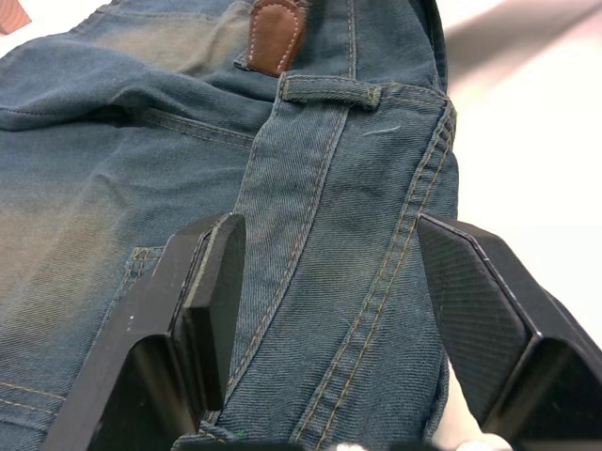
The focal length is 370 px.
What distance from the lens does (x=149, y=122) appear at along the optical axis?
0.26 metres

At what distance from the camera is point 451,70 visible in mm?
252

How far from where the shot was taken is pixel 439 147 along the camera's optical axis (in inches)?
7.64

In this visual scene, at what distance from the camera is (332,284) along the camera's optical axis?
0.17 metres

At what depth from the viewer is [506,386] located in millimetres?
62

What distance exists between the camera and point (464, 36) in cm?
27.8

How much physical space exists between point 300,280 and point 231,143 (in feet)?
0.36

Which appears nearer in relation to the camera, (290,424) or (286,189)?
(290,424)

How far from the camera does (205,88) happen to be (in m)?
0.26

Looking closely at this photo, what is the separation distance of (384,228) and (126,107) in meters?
0.21

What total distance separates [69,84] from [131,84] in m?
0.07

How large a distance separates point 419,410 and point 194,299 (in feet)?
0.36

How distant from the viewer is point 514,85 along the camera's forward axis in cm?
23.8

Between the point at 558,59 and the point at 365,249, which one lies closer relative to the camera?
the point at 365,249

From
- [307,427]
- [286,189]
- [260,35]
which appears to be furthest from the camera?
[260,35]

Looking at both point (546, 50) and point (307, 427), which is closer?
point (307, 427)

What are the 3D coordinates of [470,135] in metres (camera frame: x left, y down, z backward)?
(-0.098, -0.052, -0.213)

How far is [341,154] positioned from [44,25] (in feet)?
1.37

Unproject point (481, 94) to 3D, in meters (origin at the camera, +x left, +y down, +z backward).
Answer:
(-0.116, -0.084, -0.235)

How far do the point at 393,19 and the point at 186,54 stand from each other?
0.18 m

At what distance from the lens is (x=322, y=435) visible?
13.7 cm

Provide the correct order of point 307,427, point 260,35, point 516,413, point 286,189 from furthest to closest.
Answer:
point 260,35 > point 286,189 > point 307,427 > point 516,413

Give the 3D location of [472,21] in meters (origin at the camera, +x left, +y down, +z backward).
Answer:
(-0.136, -0.162, -0.289)
